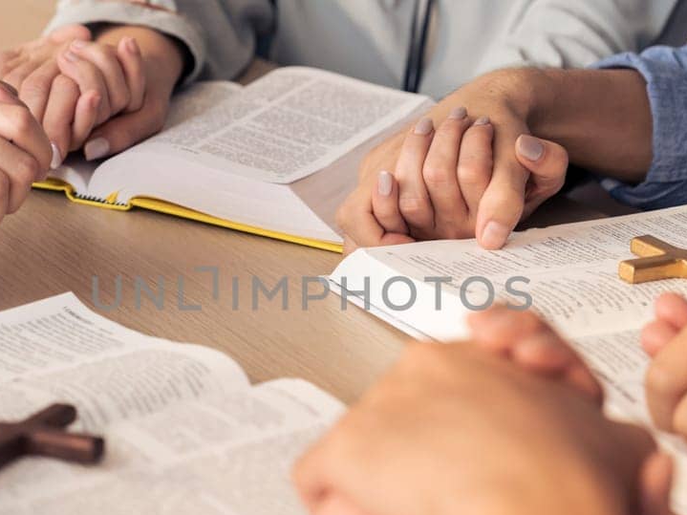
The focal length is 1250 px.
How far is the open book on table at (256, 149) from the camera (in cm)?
117.2
